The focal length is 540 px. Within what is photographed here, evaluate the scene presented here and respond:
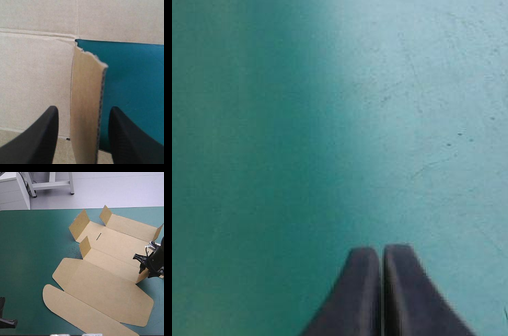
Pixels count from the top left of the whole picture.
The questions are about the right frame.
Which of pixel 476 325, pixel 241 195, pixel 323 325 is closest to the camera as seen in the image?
pixel 323 325

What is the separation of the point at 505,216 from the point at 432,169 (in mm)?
64

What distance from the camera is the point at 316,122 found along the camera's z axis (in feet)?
1.447

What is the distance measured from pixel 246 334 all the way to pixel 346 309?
0.791 feet

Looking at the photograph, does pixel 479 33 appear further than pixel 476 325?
Yes

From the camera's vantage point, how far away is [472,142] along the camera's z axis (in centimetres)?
39.0

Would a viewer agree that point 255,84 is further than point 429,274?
Yes

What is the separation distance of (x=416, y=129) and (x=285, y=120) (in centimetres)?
11.1

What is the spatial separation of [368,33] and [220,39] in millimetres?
156

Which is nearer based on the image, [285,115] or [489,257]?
[489,257]

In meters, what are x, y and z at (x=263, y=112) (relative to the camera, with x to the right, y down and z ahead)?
(-0.065, -0.048, 0.465)

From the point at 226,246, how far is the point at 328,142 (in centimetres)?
11.2

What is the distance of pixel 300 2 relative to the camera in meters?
0.598

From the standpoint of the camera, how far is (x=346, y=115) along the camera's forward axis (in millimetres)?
441

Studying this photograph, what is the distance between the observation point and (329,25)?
552 millimetres

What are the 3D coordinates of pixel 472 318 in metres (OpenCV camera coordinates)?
(0.072, 0.082, 0.294)

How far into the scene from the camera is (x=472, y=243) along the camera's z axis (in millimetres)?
328

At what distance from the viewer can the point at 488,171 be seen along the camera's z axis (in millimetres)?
367

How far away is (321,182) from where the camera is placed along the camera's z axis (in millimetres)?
391

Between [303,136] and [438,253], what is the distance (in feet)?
0.517

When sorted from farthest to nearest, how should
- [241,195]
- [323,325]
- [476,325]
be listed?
[241,195] > [476,325] > [323,325]

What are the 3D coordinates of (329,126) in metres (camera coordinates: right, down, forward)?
(-0.008, -0.034, 0.435)

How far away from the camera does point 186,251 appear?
0.368m
